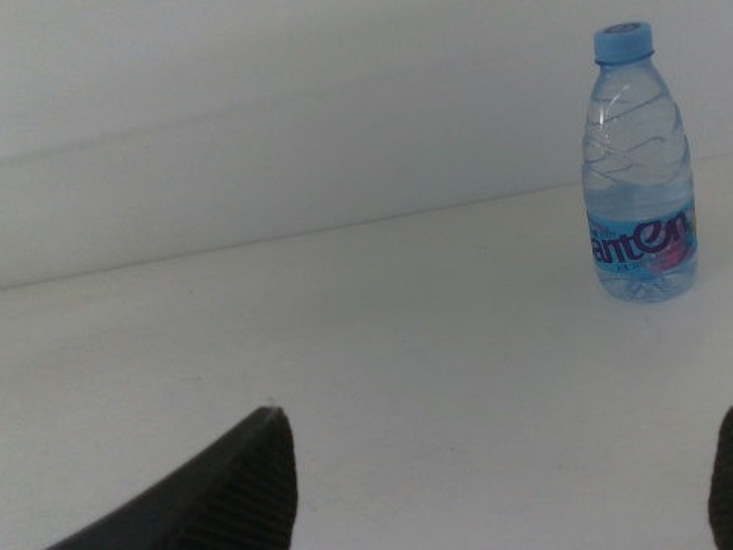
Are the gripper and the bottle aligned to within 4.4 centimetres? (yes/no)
No.
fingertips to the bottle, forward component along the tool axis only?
28.9 centimetres.
